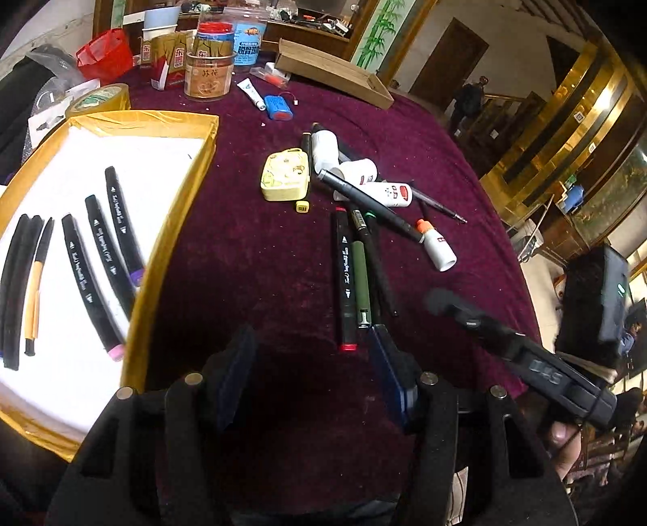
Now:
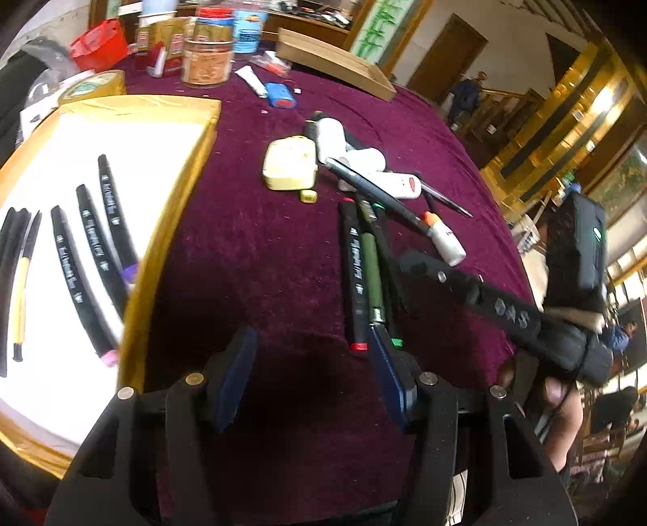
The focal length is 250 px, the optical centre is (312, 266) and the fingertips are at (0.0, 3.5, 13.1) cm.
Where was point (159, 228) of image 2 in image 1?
[161, 236]
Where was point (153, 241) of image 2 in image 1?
[156, 249]
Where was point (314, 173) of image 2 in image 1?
[307, 185]
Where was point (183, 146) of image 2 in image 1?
[184, 160]
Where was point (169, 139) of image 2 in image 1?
[172, 153]
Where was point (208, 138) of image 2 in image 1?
[208, 152]
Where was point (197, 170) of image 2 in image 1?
[198, 183]
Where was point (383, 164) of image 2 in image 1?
[375, 173]
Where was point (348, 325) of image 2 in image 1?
[337, 327]
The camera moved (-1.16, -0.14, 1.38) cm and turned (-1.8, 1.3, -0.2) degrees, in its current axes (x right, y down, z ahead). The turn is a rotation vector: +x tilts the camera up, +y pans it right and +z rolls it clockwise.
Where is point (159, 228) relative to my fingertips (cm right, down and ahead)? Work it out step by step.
Match in image 1: (161, 236)
Lens distortion: too large to triangulate
Estimated depth ≈ 11.9 cm
Right of the camera ≈ -8.5 cm
Down from the camera ≈ -2.1 cm
Offset = (right, down, depth) - fingertips = (-8.5, -2.1, 11.9) - (0.0, 3.5, 13.1) = (-8.5, -5.6, -1.2) cm
Would the fingertips close on that exact spot? no
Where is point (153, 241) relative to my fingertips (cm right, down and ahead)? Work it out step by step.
Match in image 1: (156, 249)
Lens distortion: too large to triangulate
Estimated depth ≈ 11.4 cm
Right of the camera ≈ -8.5 cm
Down from the camera ≈ -1.3 cm
Offset = (right, down, depth) - fingertips = (-8.5, -1.3, 11.4) - (0.0, 3.5, 13.1) = (-8.5, -4.8, -1.7) cm
Would the fingertips close on that exact spot? no
